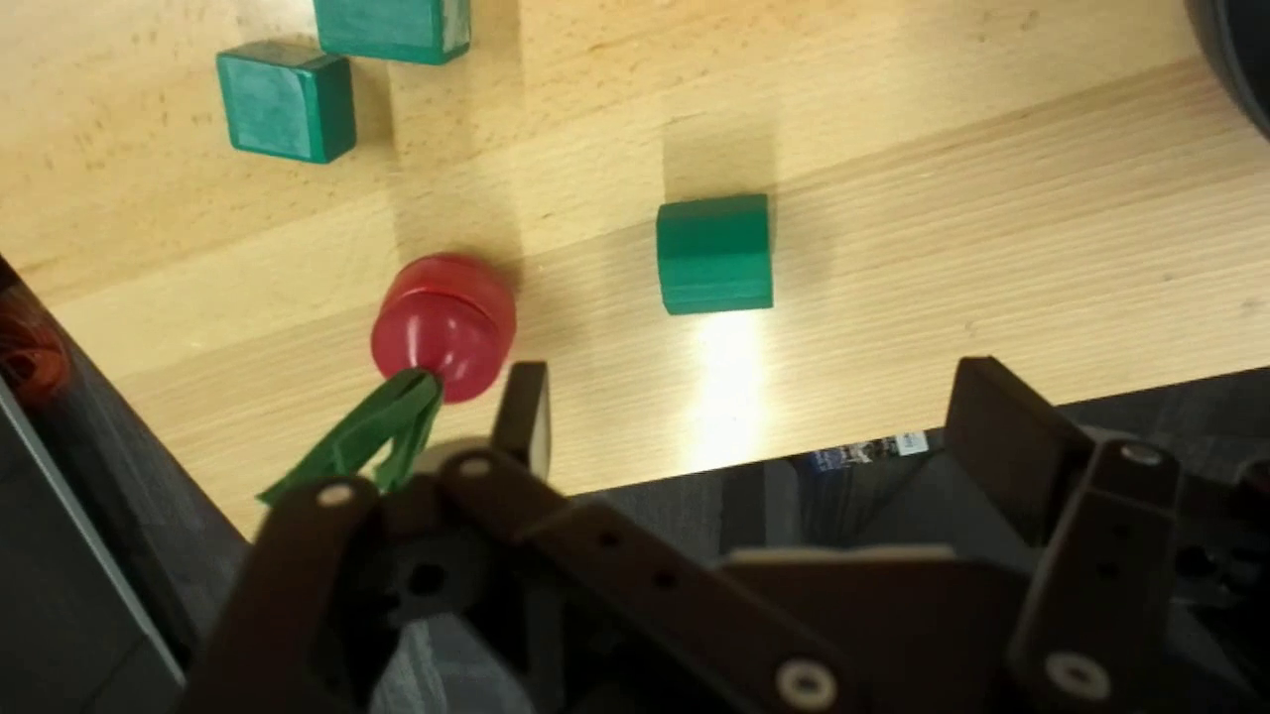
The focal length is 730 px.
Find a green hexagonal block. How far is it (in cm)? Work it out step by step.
Pixel: (715, 255)
Edges: (710, 197), (718, 311)
Apparent size = √((718 − 710)² + (311 − 197)²) = 114 px
Real size ≈ 3.9 cm
Depth = focal length × real size ÷ apparent size = 730 × 3.9 ÷ 114 = 25.0 cm
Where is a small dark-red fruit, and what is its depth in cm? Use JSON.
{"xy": [446, 322], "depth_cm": 25.1}
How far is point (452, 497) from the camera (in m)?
0.107
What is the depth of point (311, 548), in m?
0.093
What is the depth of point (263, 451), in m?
0.368
